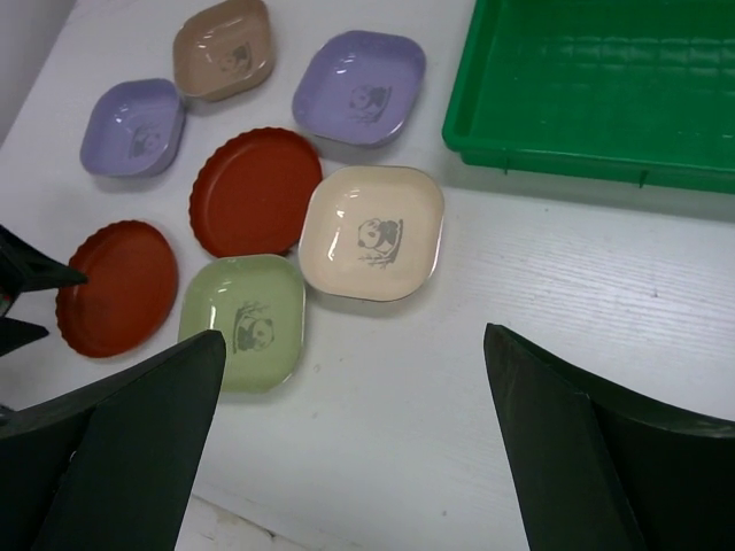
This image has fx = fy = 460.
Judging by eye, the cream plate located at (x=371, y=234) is 49cm from the camera.
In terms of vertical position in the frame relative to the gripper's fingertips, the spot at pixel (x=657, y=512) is further down.
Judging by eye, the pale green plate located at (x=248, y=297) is 51cm from the camera.
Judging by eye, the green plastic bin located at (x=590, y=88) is 46cm from the camera.
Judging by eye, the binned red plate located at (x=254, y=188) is 55cm from the camera.
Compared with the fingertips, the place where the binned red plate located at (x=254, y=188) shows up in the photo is higher.
